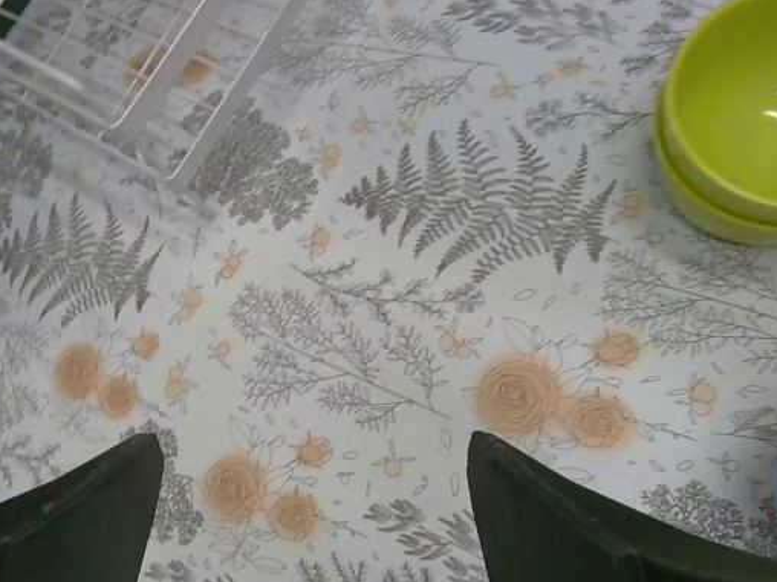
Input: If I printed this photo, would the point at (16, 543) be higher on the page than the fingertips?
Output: No.
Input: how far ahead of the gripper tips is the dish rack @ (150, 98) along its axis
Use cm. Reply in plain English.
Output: 23 cm along the approach axis.
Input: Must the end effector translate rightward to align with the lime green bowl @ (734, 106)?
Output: Yes.
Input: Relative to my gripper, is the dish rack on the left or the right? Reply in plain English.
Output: For the dish rack, it's left.
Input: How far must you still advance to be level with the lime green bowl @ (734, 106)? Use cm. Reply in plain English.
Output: About 20 cm, forward only.
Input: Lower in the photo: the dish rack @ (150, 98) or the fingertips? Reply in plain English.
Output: The fingertips are lower in the photo.
